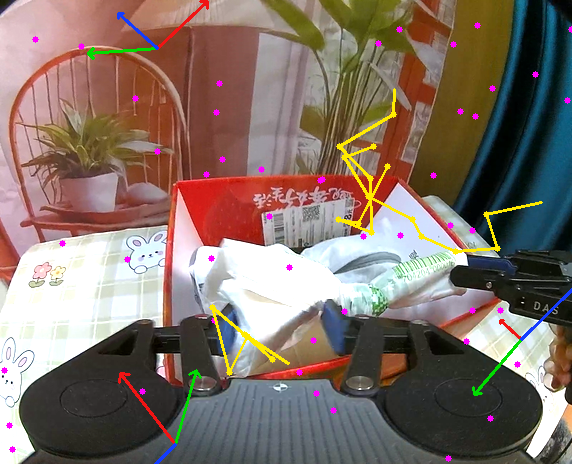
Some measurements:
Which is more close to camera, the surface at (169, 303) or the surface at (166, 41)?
The surface at (169, 303)
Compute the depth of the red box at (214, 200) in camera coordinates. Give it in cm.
Approximately 30.5 cm
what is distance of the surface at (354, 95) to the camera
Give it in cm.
Approximately 42.7 cm
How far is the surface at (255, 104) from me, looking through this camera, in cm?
Approximately 41.7 cm
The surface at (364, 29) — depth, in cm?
Approximately 33.9 cm
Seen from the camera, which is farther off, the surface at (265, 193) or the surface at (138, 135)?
The surface at (138, 135)
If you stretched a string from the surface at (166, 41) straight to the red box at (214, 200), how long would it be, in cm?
Approximately 28.5 cm
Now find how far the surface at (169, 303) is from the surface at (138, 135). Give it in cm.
Approximately 37.0 cm
